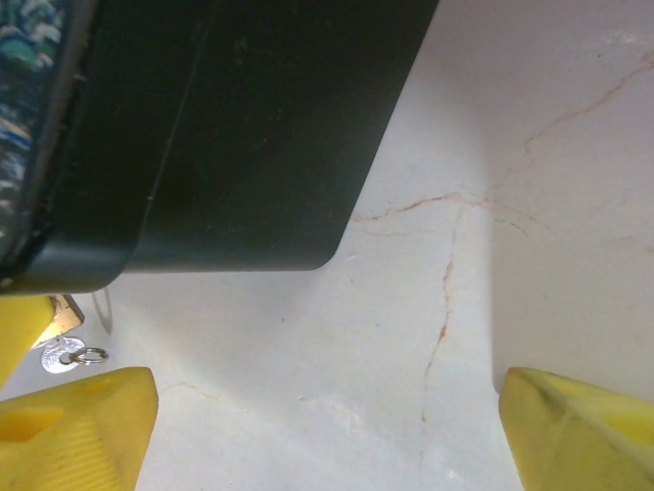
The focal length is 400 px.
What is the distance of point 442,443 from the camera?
101mm

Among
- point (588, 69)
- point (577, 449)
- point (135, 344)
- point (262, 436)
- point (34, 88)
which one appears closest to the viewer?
point (34, 88)

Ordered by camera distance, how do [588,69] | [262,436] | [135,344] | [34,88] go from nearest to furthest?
1. [34,88]
2. [588,69]
3. [262,436]
4. [135,344]

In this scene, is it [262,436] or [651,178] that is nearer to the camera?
[651,178]

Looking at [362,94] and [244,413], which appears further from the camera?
[244,413]

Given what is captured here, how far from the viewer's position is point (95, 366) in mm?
184

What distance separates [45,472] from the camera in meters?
0.06

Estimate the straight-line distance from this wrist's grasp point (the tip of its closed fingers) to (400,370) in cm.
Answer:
2.4

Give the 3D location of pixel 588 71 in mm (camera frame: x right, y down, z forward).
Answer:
(60, -40, 90)

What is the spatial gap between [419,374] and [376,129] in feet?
0.22

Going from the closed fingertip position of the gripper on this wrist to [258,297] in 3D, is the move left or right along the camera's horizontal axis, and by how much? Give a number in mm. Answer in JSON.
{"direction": "left", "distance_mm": 24}

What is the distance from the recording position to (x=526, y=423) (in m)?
0.09

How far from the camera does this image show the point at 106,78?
0.05m

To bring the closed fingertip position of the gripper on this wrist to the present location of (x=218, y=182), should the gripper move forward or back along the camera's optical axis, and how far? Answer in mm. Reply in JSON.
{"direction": "back", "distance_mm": 25}

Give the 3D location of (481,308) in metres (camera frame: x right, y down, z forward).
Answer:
(0.039, 0.016, 0.099)

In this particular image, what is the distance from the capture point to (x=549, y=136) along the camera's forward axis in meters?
0.09

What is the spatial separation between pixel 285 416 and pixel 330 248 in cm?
5.6

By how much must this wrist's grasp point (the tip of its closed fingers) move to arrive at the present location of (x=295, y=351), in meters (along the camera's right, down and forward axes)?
(-0.011, 0.000, 0.033)

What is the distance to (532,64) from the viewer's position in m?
0.10

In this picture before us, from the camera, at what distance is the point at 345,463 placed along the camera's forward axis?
0.12 m

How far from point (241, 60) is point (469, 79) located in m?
0.07

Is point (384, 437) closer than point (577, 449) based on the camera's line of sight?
No

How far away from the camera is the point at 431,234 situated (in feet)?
0.35

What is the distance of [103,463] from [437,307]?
8.1cm

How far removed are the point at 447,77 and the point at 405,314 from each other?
6.5cm

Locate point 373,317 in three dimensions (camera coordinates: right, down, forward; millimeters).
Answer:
(14, 20, 114)

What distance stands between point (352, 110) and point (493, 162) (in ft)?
0.12
